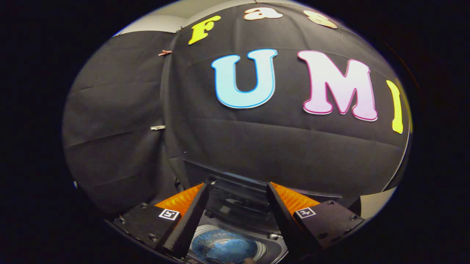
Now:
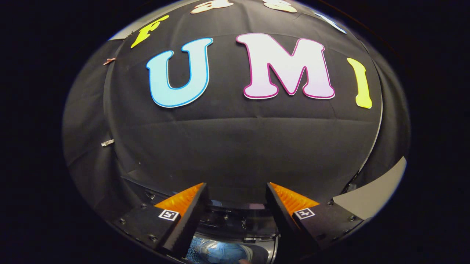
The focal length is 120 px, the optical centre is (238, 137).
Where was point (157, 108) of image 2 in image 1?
[220, 106]
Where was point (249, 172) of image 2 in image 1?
[290, 179]
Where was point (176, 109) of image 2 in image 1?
[239, 110]
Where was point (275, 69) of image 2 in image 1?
[331, 88]
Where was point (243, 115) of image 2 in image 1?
[300, 126]
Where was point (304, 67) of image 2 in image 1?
[355, 89]
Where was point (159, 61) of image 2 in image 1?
[225, 63]
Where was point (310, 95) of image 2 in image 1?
[357, 116]
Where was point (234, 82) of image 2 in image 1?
[295, 95]
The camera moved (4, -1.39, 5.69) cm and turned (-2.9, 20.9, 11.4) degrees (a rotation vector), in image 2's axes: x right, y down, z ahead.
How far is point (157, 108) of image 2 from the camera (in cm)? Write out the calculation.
In image 1: (220, 106)
Lens distortion: too large to triangulate
Depth ≈ 41.2 cm
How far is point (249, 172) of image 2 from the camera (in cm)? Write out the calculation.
In image 1: (290, 179)
Lens distortion: too large to triangulate
Depth ≈ 47.9 cm
